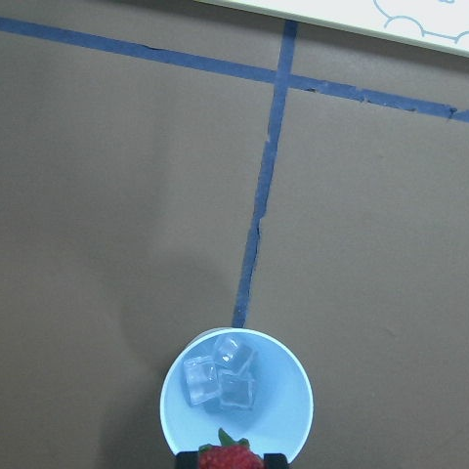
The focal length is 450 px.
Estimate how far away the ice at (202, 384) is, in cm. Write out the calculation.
True size ≈ 2.9 cm
Edge pixels: (197, 356), (206, 400)
Size in the image = √((206 - 197)² + (400 - 356)²) = 45 px
Depth = focal length × true size / size in the image = 450 × 2.9 / 45 = 29.0 cm
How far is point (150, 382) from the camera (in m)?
0.31
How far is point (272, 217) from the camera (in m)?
0.32
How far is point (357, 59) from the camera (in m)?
0.33
